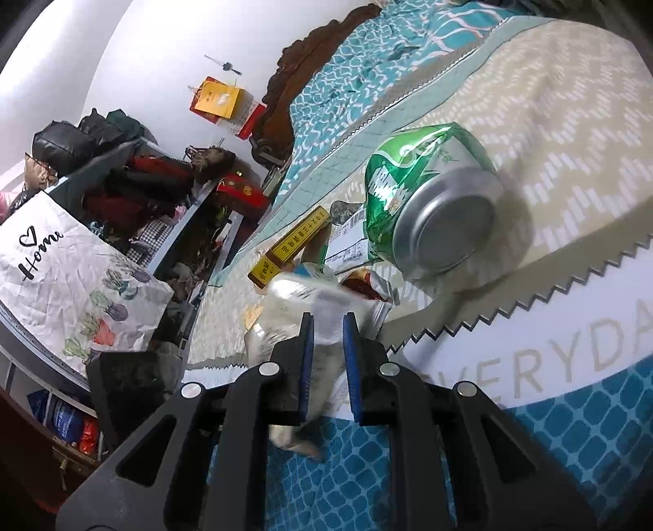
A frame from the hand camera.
Question: The spot at pixel [165, 225] — depth, in metres? Return JSON.
Answer: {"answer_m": 1.50}

Question: Checking: how far is the cluttered shelf at [163, 196] from the spot at pixel [218, 326], in metres? Return JSON.
Answer: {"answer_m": 1.51}

Question: Tell me if the cluttered shelf at [163, 196] is nearer to the camera than 0.7 m. Return JSON.
Answer: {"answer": false}

